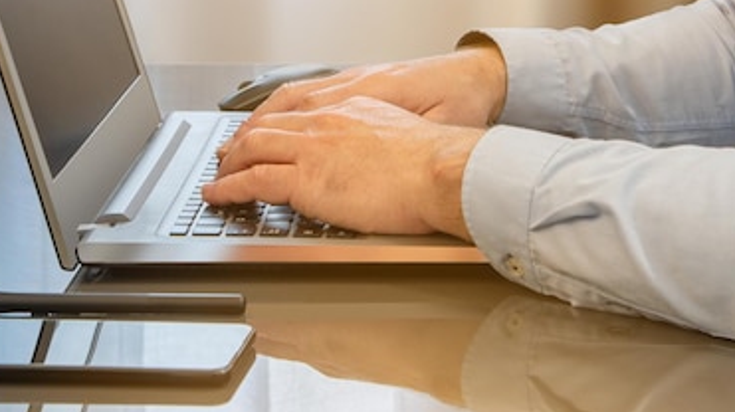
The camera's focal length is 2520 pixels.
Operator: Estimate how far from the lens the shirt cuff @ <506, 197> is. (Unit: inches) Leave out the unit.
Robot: 49
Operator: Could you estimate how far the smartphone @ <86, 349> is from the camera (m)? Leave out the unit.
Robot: 1.16
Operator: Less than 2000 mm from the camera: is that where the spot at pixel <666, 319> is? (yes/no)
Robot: Yes
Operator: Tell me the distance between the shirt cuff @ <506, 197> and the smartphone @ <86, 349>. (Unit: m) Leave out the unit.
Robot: 0.22
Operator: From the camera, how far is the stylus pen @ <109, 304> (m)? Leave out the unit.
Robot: 1.20
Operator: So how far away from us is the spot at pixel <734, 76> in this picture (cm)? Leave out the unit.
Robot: 158
